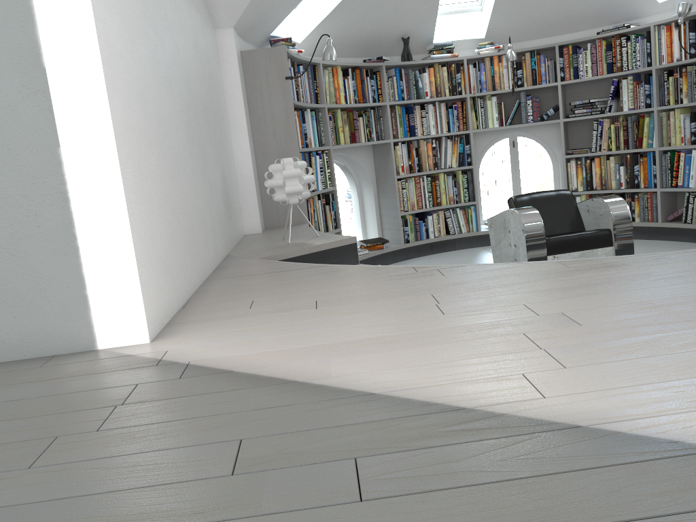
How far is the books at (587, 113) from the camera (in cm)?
630.5
